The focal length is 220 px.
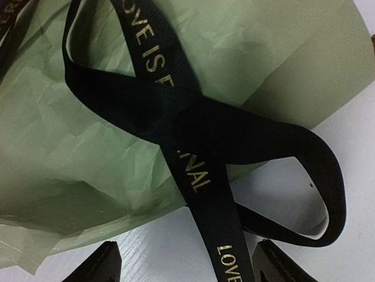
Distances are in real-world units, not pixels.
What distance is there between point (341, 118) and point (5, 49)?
0.26 meters

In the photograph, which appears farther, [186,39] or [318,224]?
[318,224]

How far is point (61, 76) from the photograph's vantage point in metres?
0.11

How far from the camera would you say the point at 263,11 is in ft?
0.27

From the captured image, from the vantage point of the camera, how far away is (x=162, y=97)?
0.307ft

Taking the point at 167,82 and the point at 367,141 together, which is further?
the point at 367,141

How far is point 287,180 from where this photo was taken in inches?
5.47

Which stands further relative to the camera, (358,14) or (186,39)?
(358,14)

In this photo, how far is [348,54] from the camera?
0.489ft

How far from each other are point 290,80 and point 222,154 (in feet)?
0.27

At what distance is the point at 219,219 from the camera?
0.12 metres

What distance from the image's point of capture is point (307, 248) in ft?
0.43

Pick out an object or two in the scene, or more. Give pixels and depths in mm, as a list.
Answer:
- ribbon (178, 115): 94 mm

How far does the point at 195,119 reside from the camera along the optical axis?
95mm

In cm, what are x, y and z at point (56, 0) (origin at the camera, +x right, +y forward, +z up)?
(-9.1, 11.5, 9.7)

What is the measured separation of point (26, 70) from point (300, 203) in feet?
0.67

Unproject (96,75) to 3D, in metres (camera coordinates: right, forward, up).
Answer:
(-0.045, 0.101, 0.033)

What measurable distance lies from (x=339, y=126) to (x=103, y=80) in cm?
16.5
